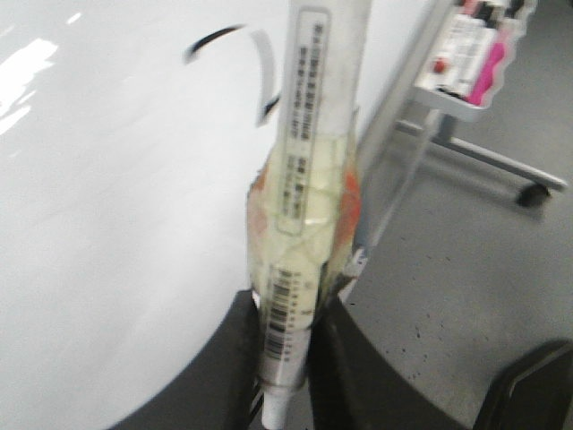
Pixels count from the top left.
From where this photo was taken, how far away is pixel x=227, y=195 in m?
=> about 0.223 meters
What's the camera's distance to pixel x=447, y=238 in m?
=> about 1.099 meters
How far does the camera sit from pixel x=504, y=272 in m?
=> about 1.041 meters
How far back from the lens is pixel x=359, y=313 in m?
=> about 1.047 meters
